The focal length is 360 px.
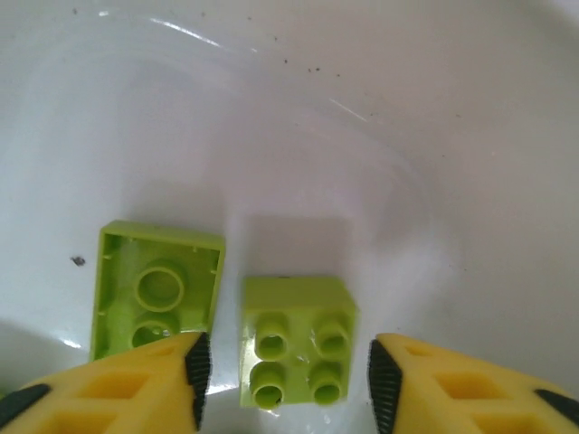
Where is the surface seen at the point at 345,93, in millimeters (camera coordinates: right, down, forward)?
(17, -35, 99)

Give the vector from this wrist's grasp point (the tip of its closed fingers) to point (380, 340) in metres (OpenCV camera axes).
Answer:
(0.022, -0.005, -0.009)

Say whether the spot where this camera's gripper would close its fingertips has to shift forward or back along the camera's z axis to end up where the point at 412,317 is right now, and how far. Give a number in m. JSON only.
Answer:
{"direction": "forward", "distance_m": 0.025}

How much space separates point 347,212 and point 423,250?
0.03 metres

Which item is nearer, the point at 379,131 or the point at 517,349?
the point at 379,131

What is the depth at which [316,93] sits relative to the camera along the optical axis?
0.10m

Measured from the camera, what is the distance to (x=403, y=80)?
10.0 centimetres

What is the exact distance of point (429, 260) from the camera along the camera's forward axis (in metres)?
0.11

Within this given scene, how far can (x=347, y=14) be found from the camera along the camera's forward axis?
0.307ft

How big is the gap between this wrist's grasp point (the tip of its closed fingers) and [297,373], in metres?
0.01

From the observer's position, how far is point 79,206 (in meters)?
0.10

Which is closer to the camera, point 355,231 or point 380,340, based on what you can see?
point 380,340

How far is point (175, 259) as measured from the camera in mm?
100

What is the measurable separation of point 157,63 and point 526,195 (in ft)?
0.38

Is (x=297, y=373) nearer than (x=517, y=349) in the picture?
Yes

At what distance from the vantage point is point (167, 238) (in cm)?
9.7

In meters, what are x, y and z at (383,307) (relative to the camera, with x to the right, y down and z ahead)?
(0.031, 0.029, 0.114)

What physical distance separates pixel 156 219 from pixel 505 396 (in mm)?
90

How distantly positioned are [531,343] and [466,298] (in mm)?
33

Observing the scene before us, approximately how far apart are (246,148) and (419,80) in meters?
0.05

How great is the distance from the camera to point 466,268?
11.7 cm

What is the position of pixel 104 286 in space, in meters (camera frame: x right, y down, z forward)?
(-0.050, 0.019, 0.098)

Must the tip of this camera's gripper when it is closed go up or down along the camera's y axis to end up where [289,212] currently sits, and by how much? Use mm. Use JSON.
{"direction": "up", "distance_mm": 36}

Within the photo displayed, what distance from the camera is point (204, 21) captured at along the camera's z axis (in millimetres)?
91

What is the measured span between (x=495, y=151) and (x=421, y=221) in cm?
3.2
